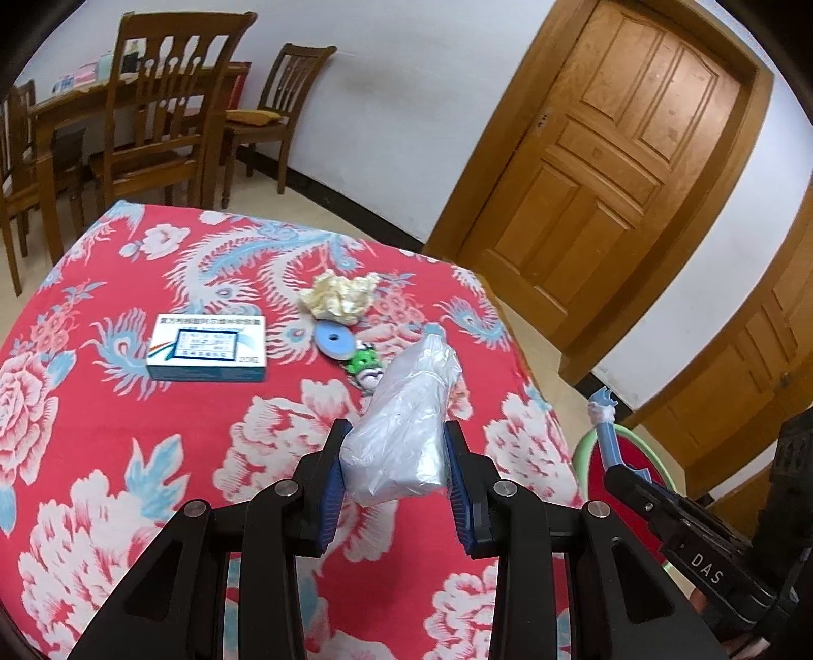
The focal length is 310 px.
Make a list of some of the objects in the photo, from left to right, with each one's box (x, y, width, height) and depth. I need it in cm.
- white medicine box: [146, 314, 120, 68], 18.0 cm
- yellow cushion: [226, 110, 56, 16], 112.9 cm
- crumpled paper ball: [300, 269, 80, 57], 23.9 cm
- blue round disc: [315, 320, 41, 41], 25.5 cm
- green toy figure: [345, 341, 39, 54], 23.5 cm

